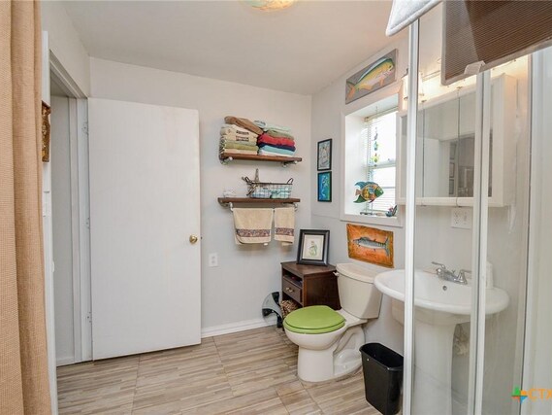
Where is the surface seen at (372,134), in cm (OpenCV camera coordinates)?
(82, -62, 218)

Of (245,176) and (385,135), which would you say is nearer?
(385,135)

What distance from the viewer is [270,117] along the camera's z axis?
255 cm

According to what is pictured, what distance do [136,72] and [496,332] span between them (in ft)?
8.91

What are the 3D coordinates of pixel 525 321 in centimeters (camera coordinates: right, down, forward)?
(67, 31, 67)

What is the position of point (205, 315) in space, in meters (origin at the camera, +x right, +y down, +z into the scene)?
(-0.65, 0.99, 2.38)

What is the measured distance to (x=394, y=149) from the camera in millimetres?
1943

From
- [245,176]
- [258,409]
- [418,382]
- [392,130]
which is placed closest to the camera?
[418,382]

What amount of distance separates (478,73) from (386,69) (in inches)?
47.7

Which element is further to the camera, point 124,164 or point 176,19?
point 124,164

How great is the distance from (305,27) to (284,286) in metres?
2.05

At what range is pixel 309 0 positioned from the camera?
1396 millimetres

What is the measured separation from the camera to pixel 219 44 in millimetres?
1826

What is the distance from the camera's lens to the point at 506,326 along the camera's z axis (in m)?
0.73

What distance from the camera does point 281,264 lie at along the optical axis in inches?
99.2

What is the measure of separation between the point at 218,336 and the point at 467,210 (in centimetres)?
225

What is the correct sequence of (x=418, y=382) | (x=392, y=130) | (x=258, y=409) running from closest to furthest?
(x=418, y=382) → (x=258, y=409) → (x=392, y=130)

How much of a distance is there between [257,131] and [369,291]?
1586 millimetres

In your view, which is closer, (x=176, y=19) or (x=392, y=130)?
(x=176, y=19)

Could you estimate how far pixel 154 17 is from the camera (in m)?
1.57

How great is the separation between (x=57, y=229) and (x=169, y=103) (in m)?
1.29

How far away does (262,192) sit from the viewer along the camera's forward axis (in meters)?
2.34

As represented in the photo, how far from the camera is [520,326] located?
0.69m
